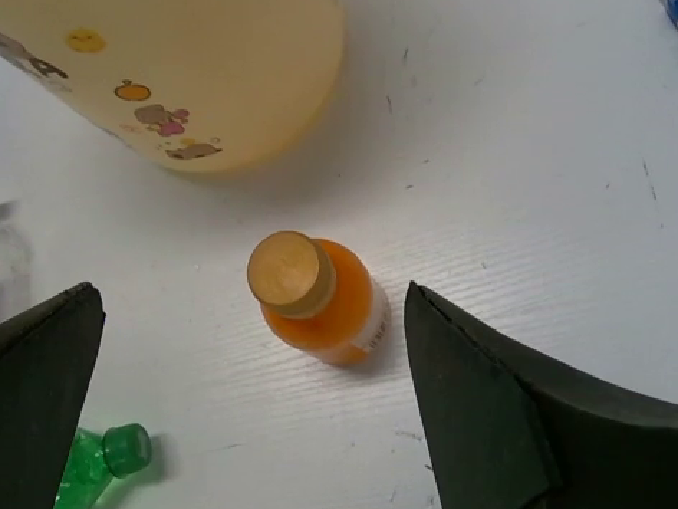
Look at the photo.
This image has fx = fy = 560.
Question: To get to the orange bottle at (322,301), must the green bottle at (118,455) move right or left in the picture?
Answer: Right.

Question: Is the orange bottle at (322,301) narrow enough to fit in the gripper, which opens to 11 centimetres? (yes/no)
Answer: Yes.

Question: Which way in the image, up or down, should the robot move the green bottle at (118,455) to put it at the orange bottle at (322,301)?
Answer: Up.

